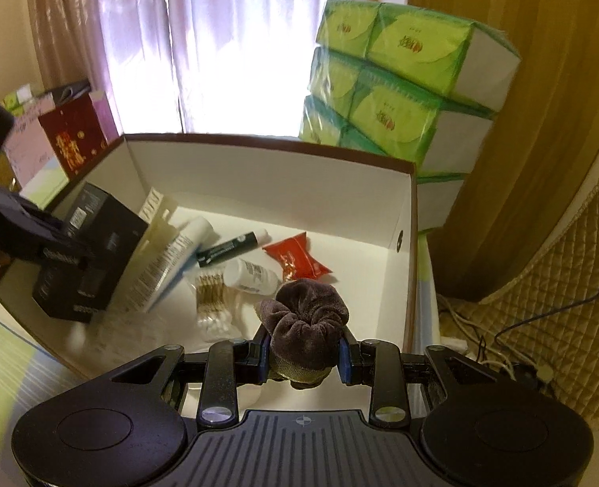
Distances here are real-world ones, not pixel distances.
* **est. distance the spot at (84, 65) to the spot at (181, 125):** 69.5 cm
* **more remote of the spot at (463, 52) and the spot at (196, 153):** The spot at (196, 153)
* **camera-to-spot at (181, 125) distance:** 130.9 cm
